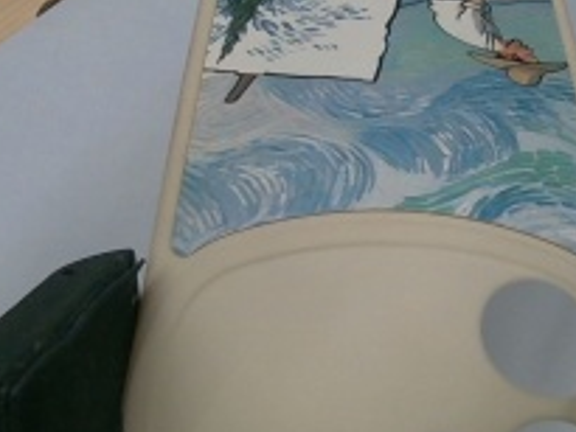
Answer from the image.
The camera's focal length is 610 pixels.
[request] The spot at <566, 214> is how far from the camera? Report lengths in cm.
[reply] Approx. 9.0 cm
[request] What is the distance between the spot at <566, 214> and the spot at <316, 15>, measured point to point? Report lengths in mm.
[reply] Approx. 60 mm
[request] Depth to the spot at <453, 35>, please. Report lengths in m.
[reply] Approx. 0.113 m
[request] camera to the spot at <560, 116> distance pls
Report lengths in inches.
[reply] Approx. 3.9 in
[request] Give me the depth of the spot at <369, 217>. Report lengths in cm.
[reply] Approx. 9.1 cm
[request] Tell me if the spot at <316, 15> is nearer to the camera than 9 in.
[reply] Yes
